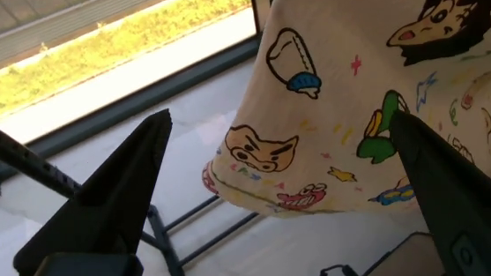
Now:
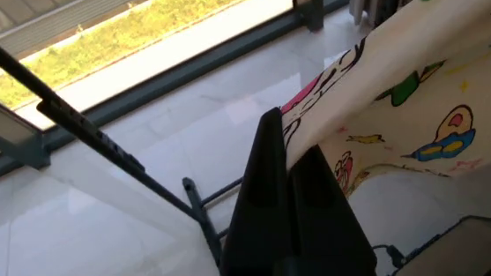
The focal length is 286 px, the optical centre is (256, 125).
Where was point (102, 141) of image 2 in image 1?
[50, 173]
